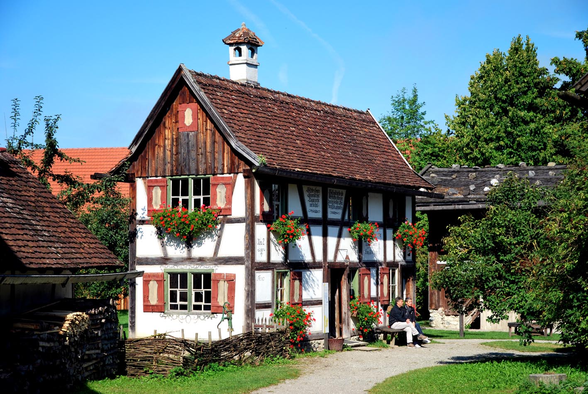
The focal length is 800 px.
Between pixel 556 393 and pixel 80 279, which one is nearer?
pixel 556 393

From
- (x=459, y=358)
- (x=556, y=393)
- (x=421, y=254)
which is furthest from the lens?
(x=421, y=254)

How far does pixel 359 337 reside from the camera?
24.9 metres

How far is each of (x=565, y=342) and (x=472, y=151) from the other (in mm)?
25665

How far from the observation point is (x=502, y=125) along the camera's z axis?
40344 millimetres

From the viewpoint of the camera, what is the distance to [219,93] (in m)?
22.3

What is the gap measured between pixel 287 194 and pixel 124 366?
660 cm

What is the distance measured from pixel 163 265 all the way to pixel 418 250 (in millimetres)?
19273

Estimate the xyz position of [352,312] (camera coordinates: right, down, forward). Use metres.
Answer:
(1.79, 3.56, 24.72)

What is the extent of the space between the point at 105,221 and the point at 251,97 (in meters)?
5.94

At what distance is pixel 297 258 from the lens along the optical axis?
2241cm

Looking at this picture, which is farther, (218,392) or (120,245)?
(120,245)

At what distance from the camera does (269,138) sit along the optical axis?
73.8 feet

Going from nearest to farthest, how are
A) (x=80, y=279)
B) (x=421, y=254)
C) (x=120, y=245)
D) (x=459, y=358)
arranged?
(x=80, y=279) → (x=459, y=358) → (x=120, y=245) → (x=421, y=254)

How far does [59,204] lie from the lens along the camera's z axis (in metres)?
18.7

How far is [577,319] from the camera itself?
1580 centimetres

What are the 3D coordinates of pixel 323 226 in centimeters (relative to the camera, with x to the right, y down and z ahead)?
(86, 85, 2352)

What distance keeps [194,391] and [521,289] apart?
7297 mm

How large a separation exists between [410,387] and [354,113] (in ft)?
49.6

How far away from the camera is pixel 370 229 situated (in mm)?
24641

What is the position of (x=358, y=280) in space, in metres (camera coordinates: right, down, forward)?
(2.01, 2.58, 24.98)

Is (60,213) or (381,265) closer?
(60,213)

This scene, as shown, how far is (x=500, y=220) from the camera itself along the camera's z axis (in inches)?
696
